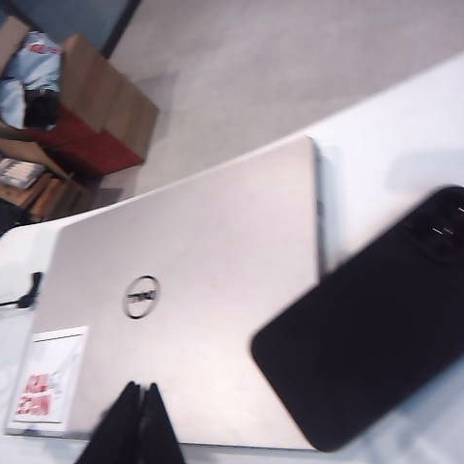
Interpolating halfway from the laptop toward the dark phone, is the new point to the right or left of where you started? right
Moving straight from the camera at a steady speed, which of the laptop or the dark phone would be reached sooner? the dark phone
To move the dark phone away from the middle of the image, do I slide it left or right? right
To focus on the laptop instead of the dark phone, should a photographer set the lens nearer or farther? farther
